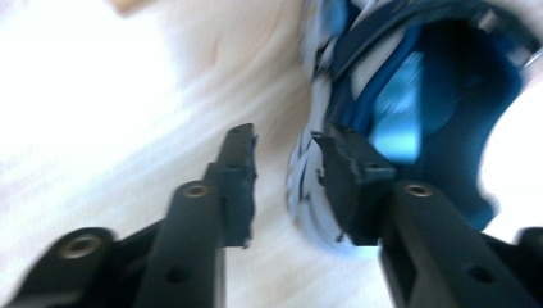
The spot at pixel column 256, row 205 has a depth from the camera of 18.7 cm.
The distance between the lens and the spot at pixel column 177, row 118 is 18.3 cm.
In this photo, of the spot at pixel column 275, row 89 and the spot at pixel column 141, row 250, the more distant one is the spot at pixel column 275, row 89.
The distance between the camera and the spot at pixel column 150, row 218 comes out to 18.0 cm.
